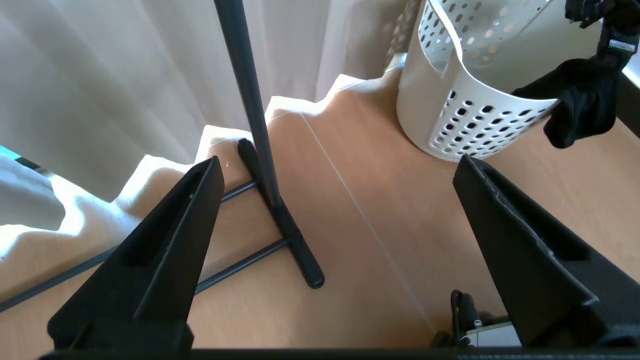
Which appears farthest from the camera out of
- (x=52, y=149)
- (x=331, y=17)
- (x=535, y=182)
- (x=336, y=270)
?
(x=535, y=182)

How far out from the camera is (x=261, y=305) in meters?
0.714

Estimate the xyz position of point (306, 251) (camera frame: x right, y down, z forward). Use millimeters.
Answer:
(-21, 160, 735)

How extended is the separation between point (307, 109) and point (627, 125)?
92.2 centimetres

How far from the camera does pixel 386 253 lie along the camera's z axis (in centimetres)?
76.8

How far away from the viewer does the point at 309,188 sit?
2.709 ft

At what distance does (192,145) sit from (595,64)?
83.5cm

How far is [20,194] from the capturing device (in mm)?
626

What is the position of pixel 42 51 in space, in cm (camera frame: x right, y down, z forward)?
(-38.9, -18.3, 46.5)

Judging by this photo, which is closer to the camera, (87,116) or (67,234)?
(87,116)

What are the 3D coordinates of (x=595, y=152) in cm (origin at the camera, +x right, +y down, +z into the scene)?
(77.8, -7.6, 90.1)

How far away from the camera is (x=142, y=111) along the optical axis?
57.4 cm

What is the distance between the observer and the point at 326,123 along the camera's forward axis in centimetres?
90.4

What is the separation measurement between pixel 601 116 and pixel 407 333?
1.830 feet

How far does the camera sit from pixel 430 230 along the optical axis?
2.606 ft

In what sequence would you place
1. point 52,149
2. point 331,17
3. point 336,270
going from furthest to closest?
point 336,270
point 331,17
point 52,149

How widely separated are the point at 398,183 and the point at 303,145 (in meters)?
0.266

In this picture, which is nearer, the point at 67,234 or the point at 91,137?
the point at 91,137

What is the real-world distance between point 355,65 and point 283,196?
1.304 feet

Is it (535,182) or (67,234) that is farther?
(535,182)

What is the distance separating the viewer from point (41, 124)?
20.31 inches

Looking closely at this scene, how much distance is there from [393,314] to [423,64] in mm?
530

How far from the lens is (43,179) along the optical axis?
0.711m
